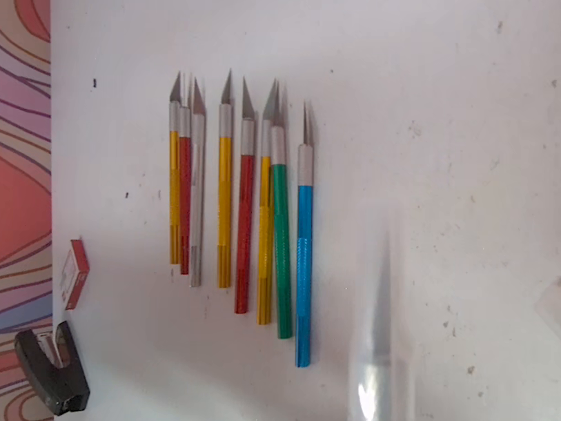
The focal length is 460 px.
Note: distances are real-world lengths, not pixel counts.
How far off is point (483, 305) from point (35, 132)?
2.222 feet

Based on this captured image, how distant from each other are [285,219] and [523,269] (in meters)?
0.147

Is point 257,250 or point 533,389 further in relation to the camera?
point 257,250

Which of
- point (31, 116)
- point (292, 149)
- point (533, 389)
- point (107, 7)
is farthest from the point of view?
point (31, 116)

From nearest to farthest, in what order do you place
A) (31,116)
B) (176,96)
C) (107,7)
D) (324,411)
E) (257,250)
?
(324,411), (257,250), (176,96), (107,7), (31,116)

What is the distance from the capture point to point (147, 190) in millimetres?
436

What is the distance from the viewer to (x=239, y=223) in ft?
1.027

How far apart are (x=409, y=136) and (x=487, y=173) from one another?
45 millimetres

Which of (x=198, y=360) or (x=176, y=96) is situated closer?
(x=198, y=360)

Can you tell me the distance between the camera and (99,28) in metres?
0.530

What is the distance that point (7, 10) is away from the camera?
703mm

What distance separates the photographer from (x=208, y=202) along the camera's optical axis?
1.172ft

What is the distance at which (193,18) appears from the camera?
380 millimetres

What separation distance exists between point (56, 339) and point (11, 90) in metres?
0.309

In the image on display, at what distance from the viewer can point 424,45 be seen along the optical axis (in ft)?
0.673

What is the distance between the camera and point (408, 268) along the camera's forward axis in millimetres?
207

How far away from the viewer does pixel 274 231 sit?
0.288 m

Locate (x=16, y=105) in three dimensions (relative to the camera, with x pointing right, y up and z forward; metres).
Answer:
(-0.324, 0.120, 0.703)

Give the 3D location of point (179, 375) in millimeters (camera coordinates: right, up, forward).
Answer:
(-74, -122, 384)

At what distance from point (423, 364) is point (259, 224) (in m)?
0.143

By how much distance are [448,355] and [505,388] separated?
28 mm

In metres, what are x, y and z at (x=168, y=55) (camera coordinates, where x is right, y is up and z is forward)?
(-0.083, 0.113, 0.410)
